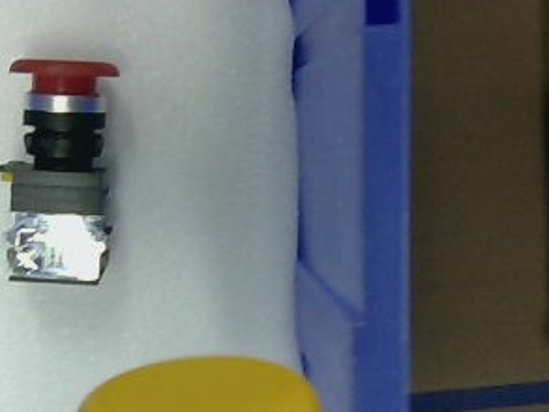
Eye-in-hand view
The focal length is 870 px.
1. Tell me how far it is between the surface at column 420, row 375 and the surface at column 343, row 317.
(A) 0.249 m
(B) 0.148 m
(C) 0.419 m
(B) 0.148 m
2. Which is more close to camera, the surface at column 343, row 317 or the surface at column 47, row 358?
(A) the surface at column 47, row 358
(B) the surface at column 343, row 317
(B) the surface at column 343, row 317
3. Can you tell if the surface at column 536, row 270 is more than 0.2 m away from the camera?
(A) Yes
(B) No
(A) Yes
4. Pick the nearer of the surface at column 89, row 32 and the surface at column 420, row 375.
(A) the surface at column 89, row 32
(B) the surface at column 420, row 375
(A) the surface at column 89, row 32
